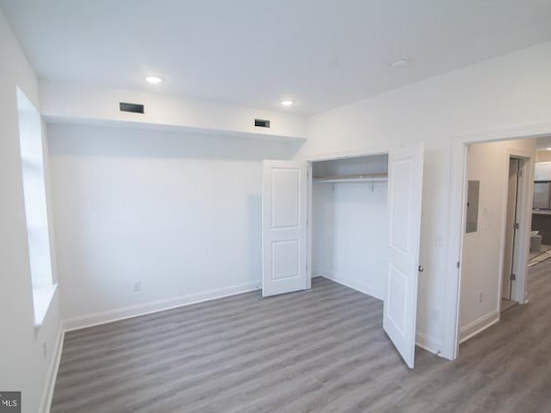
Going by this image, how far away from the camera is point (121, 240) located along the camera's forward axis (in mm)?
3633

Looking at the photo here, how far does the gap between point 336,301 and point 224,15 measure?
3.73 m

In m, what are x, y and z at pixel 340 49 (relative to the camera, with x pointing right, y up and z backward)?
(0.52, 1.24, -2.33)

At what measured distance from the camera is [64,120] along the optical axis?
3.09 metres

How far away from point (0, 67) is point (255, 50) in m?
1.65

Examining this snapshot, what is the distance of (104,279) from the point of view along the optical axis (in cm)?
354

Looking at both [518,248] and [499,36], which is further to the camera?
[518,248]

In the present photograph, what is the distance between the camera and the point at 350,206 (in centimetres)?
476

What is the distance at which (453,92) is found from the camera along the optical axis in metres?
2.81

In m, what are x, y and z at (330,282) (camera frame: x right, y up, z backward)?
(0.94, -1.31, -5.06)

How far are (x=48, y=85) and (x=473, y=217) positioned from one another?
4.73 metres

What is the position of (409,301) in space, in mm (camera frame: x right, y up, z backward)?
(1260, -891, -2792)

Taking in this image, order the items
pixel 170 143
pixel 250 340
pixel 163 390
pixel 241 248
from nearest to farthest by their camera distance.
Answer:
pixel 163 390
pixel 250 340
pixel 170 143
pixel 241 248

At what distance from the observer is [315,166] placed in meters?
5.33

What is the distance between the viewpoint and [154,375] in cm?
257

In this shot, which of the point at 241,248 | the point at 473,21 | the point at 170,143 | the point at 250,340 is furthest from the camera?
the point at 241,248

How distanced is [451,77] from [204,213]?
331 cm

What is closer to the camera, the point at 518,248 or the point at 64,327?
the point at 64,327

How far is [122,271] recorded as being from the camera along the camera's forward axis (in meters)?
3.66

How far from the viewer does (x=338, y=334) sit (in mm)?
3310

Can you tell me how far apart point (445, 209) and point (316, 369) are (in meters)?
1.95

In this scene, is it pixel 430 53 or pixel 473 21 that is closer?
pixel 473 21

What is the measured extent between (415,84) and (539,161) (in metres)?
7.63
